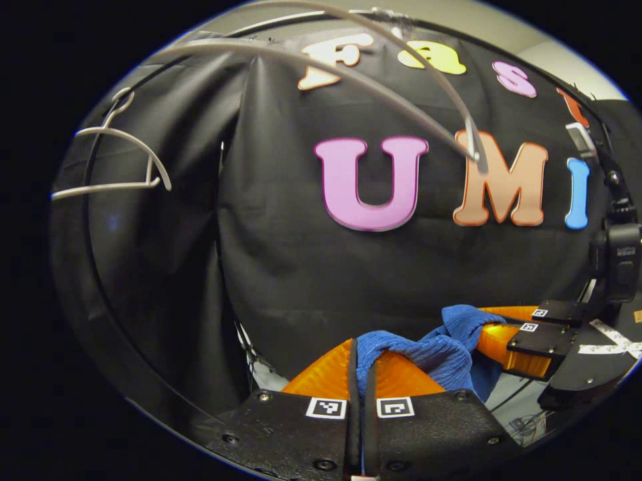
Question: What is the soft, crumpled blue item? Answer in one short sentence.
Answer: It is a piece of blue fabric.

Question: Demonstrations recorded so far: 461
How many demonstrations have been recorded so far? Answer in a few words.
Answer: 461 demonstrations

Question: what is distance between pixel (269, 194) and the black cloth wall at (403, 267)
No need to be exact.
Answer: 457 mm

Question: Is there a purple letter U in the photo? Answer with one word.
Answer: Yes

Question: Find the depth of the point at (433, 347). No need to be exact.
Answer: 100 mm

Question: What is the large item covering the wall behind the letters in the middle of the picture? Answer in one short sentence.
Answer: It is a black cloth backdrop.

